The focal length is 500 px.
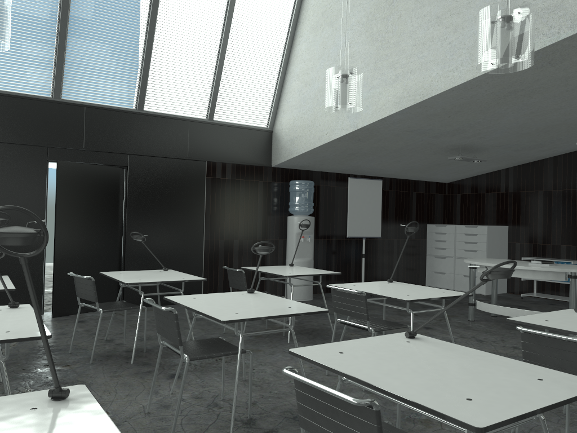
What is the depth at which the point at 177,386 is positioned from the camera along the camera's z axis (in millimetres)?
3516

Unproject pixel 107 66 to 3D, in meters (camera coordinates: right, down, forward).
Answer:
(-2.23, -1.84, 6.15)

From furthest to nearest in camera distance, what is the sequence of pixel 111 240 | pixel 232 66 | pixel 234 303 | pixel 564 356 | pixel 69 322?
1. pixel 232 66
2. pixel 111 240
3. pixel 69 322
4. pixel 234 303
5. pixel 564 356

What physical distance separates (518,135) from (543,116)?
0.72 meters

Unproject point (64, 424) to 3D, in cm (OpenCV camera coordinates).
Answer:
(-57, 53, 126)

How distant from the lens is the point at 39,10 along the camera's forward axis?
5606mm

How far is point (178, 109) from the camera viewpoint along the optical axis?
6.78 meters

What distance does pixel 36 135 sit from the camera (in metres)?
5.81

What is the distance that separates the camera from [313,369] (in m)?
3.98

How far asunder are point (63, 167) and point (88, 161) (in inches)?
15.7

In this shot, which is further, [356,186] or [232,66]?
[356,186]

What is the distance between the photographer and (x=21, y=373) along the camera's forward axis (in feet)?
12.2

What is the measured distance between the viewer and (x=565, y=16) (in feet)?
13.1

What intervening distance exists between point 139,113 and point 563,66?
4.83 meters

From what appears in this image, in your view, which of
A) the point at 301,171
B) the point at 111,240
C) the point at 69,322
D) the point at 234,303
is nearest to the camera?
the point at 234,303

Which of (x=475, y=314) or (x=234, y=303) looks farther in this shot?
(x=475, y=314)

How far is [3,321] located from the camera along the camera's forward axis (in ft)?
8.04

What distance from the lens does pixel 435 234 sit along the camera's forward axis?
30.3 feet

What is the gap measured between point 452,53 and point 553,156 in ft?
13.8

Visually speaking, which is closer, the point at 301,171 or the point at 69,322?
the point at 69,322

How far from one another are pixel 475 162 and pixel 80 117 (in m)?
5.50

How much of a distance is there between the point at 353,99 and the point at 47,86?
3695 millimetres

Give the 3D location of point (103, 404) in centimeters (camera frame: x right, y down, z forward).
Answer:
(-117, 118, 315)
